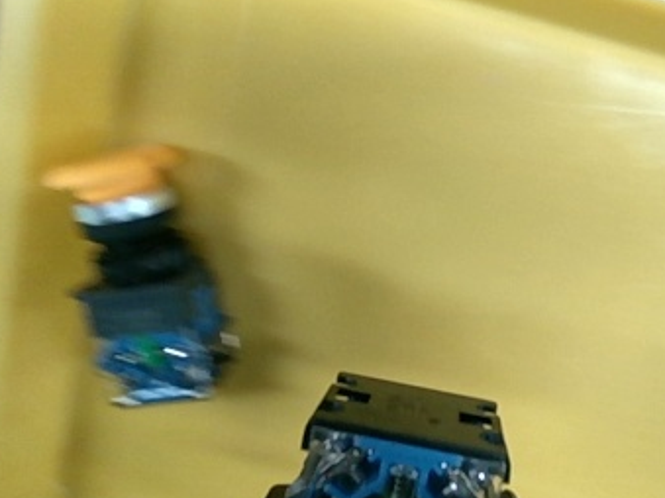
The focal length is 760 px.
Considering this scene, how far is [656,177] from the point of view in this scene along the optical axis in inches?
8.89

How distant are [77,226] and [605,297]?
0.175m

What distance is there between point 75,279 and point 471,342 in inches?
5.35

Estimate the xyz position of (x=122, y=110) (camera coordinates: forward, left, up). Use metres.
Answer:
(0.261, 0.067, 0.045)

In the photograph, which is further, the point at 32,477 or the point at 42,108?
the point at 32,477

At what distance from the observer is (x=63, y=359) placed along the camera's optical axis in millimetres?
283

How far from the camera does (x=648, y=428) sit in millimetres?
246

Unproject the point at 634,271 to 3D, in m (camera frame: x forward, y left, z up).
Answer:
(0.234, -0.098, -0.007)

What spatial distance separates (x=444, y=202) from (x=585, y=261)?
0.050m

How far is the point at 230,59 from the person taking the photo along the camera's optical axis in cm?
24.9

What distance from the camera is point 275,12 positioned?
9.51 inches

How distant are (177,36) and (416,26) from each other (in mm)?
77

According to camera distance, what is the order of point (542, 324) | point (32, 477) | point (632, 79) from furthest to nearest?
point (32, 477), point (542, 324), point (632, 79)

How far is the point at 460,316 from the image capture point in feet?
0.826

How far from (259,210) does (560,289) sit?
103mm

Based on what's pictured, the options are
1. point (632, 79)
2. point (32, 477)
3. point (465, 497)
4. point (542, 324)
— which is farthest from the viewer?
point (32, 477)

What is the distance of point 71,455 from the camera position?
0.299 metres

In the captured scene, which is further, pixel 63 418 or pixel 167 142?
pixel 63 418

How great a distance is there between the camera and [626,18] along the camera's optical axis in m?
0.206

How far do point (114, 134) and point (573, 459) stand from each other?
7.51 inches

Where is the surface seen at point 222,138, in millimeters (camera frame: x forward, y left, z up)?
(256, 35, 36)

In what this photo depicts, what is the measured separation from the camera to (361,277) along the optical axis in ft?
0.843
